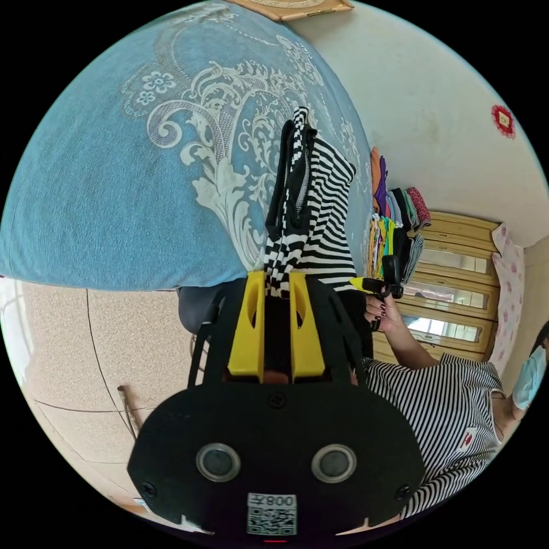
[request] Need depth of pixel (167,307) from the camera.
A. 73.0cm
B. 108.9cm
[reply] B
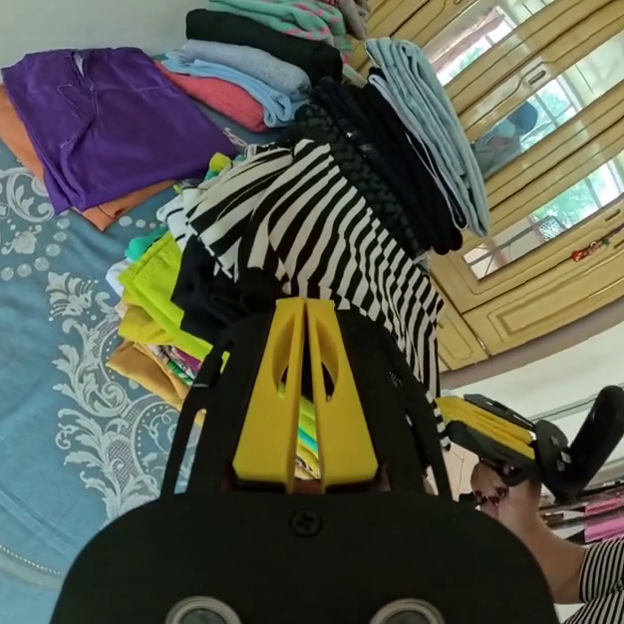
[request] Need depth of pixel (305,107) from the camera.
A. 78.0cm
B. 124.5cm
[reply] A
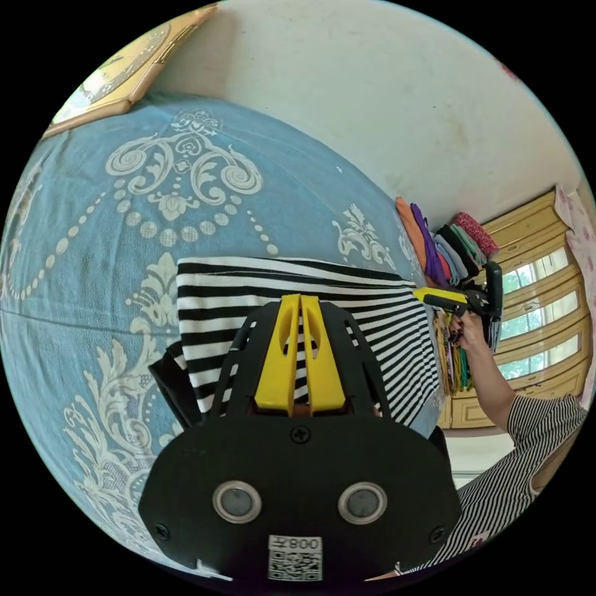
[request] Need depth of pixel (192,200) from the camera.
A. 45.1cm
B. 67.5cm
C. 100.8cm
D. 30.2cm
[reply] D
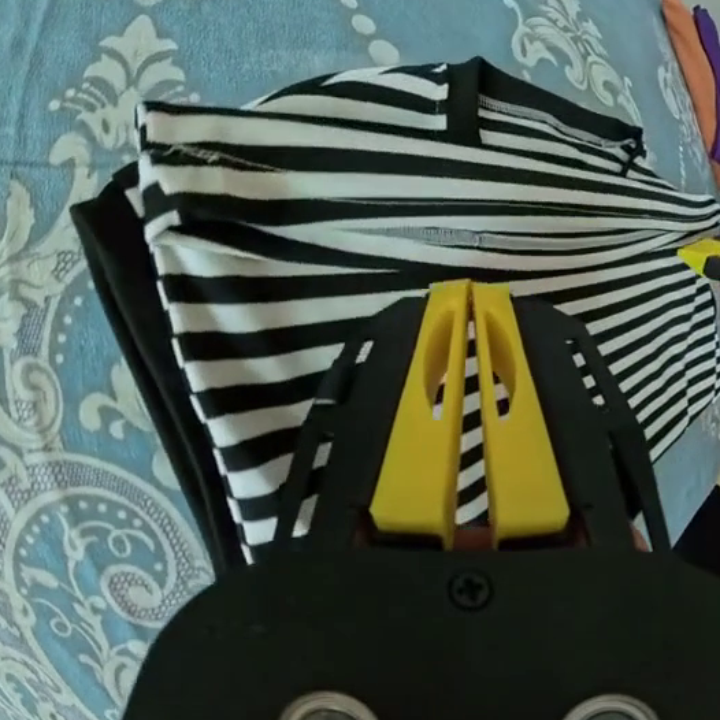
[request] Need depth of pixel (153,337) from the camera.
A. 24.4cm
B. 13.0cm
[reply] A
